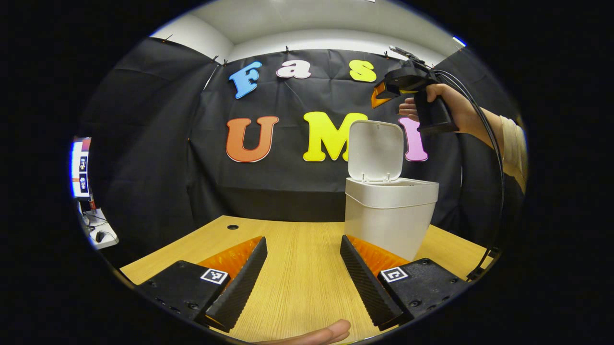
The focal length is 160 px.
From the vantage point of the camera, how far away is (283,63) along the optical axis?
2.409 feet

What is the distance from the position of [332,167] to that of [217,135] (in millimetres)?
659

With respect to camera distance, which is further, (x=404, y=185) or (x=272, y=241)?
(x=272, y=241)

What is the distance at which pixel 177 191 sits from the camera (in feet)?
2.072

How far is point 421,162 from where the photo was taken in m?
0.710

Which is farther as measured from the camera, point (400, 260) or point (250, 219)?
point (250, 219)

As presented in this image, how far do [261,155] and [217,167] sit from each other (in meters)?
0.264

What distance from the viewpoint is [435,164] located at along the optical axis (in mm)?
661

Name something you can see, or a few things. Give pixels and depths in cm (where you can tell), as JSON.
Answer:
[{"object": "wooden table", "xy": [297, 277], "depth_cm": 29.5}, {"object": "screen", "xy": [80, 167]}, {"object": "white desktop bin", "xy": [389, 215], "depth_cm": 23.6}]

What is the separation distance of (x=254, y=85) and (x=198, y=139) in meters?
0.495

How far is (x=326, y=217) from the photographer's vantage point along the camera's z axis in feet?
2.374

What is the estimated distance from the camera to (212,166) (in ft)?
2.377

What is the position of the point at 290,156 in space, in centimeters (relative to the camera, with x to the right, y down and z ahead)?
(-7.0, -10.7, 74.1)

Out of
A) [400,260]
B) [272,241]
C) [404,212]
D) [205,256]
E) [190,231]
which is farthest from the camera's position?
[190,231]

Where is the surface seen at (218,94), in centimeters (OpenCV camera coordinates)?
(-55.1, -58.7, 72.4)

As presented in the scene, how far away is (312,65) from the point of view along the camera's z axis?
0.747 m

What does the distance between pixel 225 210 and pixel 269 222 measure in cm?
28.9

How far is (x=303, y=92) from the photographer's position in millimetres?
740
